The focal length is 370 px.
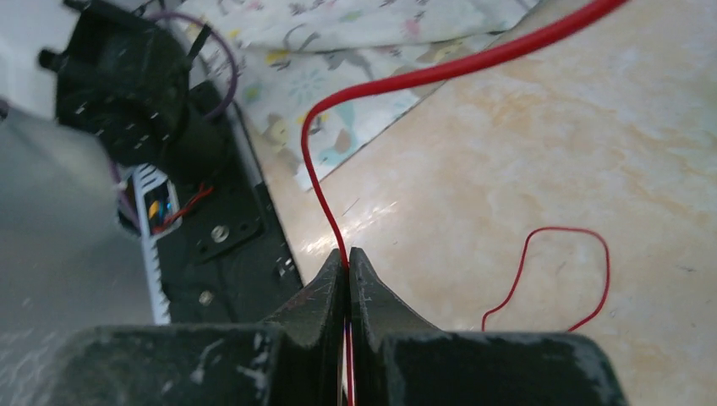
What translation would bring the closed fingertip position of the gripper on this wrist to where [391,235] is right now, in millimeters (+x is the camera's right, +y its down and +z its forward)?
(29, 3, 135)

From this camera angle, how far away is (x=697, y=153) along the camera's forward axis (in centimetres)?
24.7

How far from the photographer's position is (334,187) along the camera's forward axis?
31.4cm

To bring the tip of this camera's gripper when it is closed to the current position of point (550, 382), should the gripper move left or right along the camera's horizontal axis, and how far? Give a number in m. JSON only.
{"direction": "right", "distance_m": 0.020}

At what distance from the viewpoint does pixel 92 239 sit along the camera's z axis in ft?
1.177

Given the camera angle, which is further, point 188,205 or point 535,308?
point 188,205

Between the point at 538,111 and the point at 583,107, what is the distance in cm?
3.3

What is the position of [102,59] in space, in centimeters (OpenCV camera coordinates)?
(-15.9, -9.0, 22.4)

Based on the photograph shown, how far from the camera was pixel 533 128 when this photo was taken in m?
0.285

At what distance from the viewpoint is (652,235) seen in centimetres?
23.6

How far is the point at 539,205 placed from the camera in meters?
0.262

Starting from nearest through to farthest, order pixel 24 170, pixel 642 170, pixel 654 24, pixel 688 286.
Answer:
pixel 688 286 → pixel 642 170 → pixel 654 24 → pixel 24 170

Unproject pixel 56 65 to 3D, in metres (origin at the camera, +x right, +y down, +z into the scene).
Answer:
(-0.175, -0.081, 0.209)

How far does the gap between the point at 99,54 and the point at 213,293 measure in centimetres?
18.7

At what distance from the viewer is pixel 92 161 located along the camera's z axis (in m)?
0.405

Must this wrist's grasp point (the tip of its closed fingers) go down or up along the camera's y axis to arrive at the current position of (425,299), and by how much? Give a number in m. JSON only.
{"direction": "down", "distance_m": 0.046}

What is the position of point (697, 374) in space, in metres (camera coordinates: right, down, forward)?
(0.191, 0.095, 0.204)

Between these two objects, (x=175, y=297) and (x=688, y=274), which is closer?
(x=688, y=274)

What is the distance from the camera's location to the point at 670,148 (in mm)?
252

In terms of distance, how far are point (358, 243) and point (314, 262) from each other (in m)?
0.039

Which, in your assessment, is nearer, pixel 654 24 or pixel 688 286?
pixel 688 286

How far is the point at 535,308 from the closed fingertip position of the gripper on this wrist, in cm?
15.7

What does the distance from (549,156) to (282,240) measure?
22.0 centimetres

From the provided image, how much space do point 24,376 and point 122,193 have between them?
0.584ft

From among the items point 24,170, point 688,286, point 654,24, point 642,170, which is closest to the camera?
point 688,286

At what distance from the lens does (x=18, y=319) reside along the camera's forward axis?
0.343 meters

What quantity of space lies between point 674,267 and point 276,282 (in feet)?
0.893
